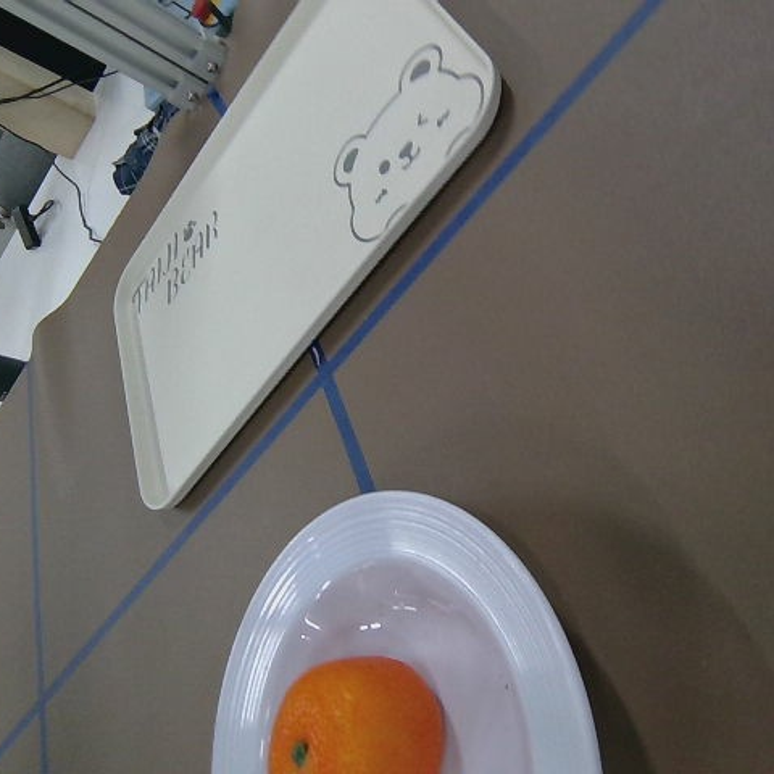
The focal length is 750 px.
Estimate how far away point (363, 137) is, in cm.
47.4
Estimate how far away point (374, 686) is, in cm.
29.7
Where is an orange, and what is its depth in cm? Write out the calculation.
Pixel: (355, 716)
Edges: (278, 715), (441, 715)
Span in pixels = 441 − 278 = 163 px
Physical span ≈ 6.7 cm
Depth = focal length × physical span / span in pixels = 750 × 6.7 / 163 = 30.8 cm
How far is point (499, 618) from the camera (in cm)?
27.4
